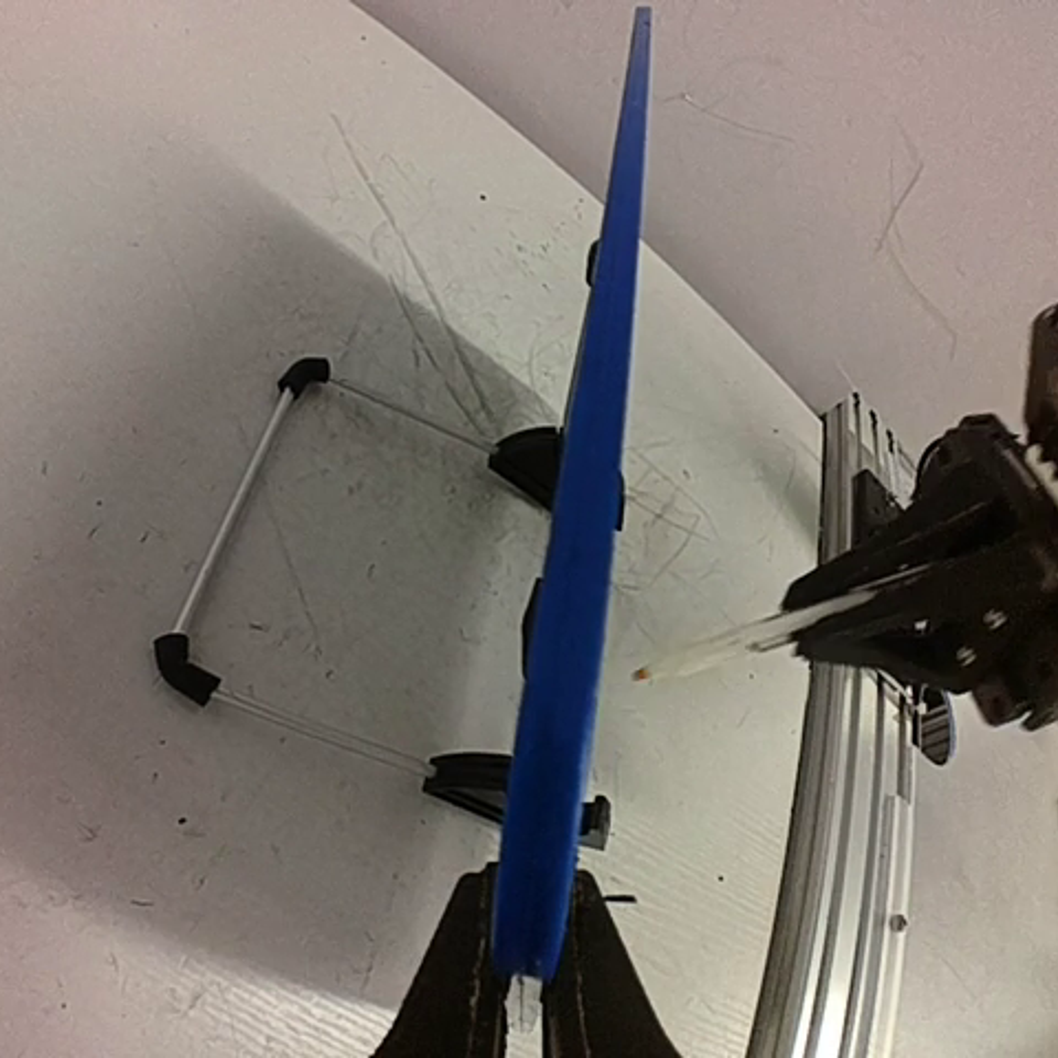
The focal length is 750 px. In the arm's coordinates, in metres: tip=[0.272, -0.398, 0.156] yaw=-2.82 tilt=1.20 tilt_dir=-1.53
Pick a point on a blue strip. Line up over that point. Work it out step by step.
Blue strip: at (538, 832)
Going straight down, the gripper lands at: (243, 939)
Offset right in the picture ~ -0.024 m (as if seen from straight overhead; perspective puts the point's pixel right of the landing spot)
Offset up in the picture ~ -0.002 m
Picture right, in the arm's axes = (cos(yaw), sin(yaw)) = (cos(-2.82), sin(-2.82)) = (-0.949, -0.316)
Picture up, in the arm's axes = (-sin(yaw), cos(yaw)) = (0.316, -0.949)
Move = offset right * picture right + offset up * picture up = -0.024 * (-0.949, -0.316) + (-0.002) * (0.316, -0.949) = (0.022, 0.009) m
Goal = tip + move = (0.272, -0.398) + (0.022, 0.009) = (0.294, -0.389) m
Distance to move = sqrt(0.022**2 + 0.009**2) = 0.024 m
Lined up before moving (within 0.02 m)? 0.024 >= 0.02, so no
